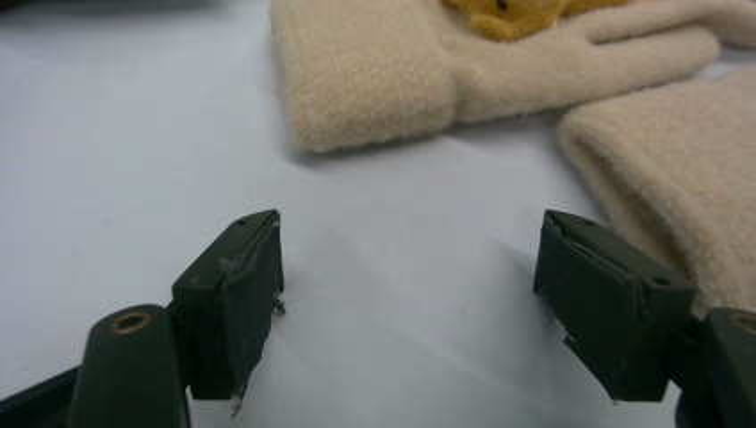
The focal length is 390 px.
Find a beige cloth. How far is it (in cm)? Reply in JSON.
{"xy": [393, 74], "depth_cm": 12.0}
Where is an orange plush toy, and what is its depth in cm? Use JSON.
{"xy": [505, 20], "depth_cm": 13.4}
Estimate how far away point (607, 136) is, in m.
0.111
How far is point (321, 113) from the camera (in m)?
0.117
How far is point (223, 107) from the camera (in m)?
0.141
